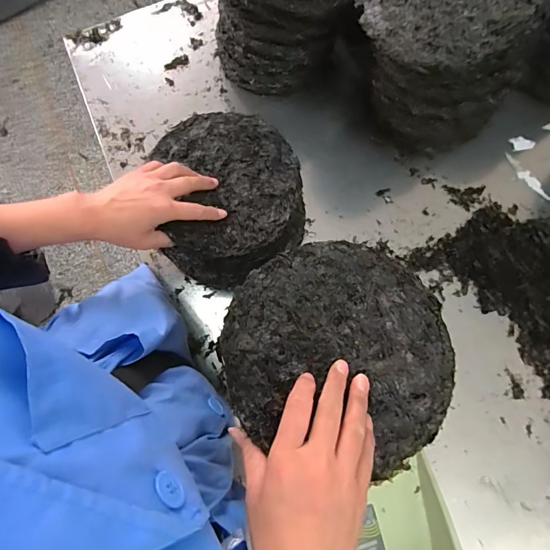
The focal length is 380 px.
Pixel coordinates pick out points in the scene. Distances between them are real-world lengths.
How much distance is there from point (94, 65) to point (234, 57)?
0.301 meters

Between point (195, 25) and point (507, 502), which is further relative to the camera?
point (195, 25)

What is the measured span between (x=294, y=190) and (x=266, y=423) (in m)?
0.274

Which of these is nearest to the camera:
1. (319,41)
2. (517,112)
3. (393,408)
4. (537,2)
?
(393,408)

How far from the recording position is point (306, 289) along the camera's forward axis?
0.357 m

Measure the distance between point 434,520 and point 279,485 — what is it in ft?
1.346

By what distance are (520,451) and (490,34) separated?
0.563 meters

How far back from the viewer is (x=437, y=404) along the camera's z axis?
338 millimetres

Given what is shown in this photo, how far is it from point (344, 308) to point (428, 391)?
9.6 cm

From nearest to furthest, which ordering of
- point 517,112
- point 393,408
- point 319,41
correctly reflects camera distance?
point 393,408, point 319,41, point 517,112

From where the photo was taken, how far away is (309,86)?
687 millimetres

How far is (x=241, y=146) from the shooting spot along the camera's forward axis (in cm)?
48.4

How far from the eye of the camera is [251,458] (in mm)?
308

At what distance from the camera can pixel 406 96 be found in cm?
52.2

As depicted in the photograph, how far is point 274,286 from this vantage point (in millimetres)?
354

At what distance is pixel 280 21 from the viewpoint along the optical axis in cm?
48.9

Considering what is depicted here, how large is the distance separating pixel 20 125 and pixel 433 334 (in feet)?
6.063

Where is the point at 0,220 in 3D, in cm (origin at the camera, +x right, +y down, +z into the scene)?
(-25.9, -5.2, 34.1)

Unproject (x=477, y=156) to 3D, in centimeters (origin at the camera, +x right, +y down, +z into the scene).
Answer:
(35.6, -21.4, 68.1)

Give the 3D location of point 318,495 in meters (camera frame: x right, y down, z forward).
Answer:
(0.027, 0.141, 0.262)

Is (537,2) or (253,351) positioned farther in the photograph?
(537,2)

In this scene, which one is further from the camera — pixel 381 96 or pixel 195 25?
pixel 195 25

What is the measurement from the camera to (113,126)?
682mm
